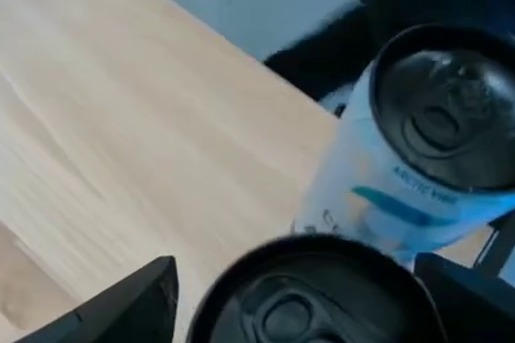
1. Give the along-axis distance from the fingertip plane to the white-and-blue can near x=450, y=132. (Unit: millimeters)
10 millimetres
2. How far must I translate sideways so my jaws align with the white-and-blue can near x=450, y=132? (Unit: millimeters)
38 millimetres right
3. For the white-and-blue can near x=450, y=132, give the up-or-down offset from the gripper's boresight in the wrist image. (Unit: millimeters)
37 millimetres up
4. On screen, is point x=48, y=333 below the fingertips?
yes
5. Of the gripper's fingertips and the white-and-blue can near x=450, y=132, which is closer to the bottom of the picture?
the gripper's fingertips
